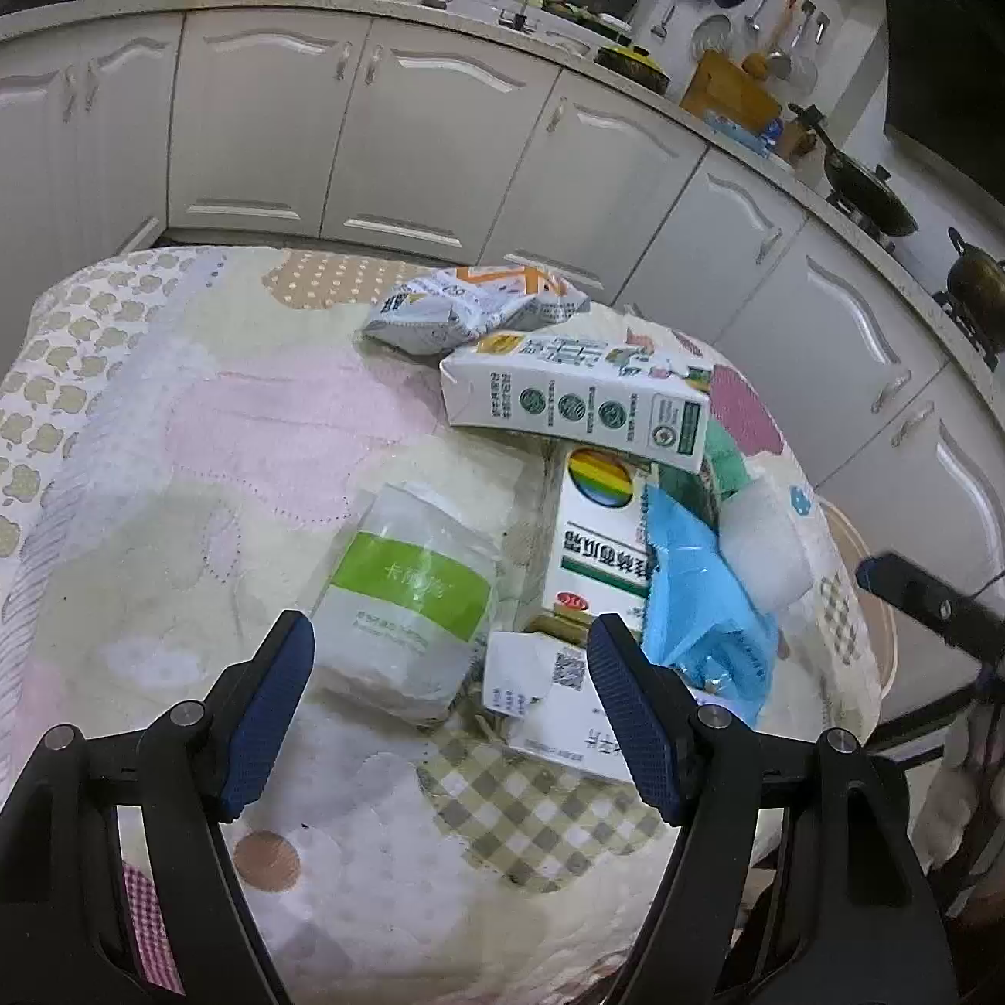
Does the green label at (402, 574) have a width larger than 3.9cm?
no
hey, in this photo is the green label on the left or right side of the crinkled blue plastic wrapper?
left
